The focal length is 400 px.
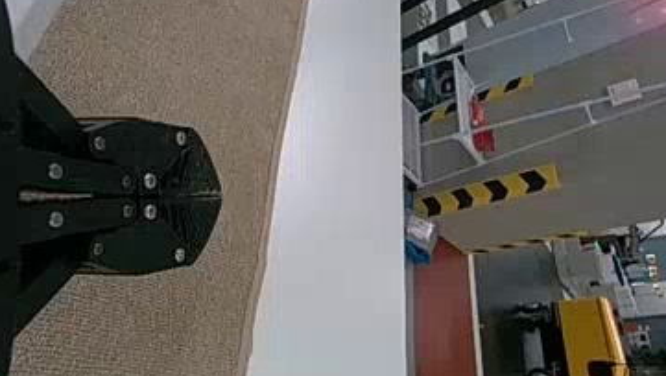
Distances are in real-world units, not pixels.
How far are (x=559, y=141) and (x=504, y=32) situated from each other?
86.5 cm

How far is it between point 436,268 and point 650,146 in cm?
129.3

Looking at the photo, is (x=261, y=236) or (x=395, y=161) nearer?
(x=261, y=236)

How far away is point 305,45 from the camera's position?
1.397 ft

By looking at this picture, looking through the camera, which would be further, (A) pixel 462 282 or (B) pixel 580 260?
(B) pixel 580 260

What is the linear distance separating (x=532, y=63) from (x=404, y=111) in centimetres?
77.5

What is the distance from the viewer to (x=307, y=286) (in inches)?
12.97

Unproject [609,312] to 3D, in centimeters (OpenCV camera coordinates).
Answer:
(237.7, 107.0, 327.0)

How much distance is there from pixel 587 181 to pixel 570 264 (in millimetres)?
4696

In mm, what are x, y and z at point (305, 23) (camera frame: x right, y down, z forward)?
(-29, -177, 434)

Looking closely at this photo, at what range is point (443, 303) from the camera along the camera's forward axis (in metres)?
2.432

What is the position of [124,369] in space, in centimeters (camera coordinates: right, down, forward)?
(-10.3, 9.0, 20.2)

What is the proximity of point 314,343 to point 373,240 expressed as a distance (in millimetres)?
141

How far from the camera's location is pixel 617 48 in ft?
6.526

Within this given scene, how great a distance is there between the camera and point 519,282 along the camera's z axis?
4003mm

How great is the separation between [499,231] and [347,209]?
232.9 centimetres

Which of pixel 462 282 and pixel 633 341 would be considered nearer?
pixel 462 282

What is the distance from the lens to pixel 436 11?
3.864 m

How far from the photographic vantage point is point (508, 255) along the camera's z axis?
3.921m

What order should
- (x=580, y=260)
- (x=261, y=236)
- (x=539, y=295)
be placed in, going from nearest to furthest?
(x=261, y=236) < (x=539, y=295) < (x=580, y=260)

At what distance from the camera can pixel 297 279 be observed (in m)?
0.324

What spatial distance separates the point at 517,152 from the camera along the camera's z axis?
198.6cm

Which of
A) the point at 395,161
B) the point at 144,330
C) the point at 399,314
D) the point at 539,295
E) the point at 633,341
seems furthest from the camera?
the point at 633,341
